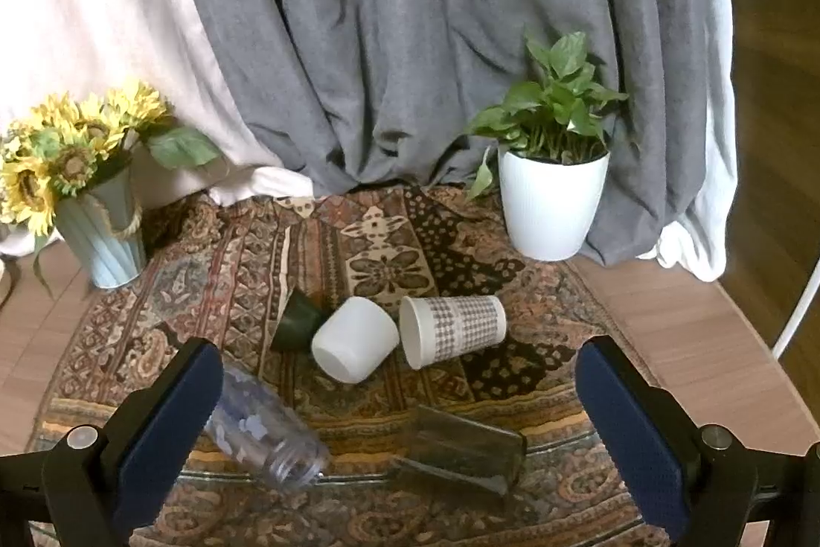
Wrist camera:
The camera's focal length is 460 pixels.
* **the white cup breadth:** 84 millimetres
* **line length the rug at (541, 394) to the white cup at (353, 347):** 184 millimetres
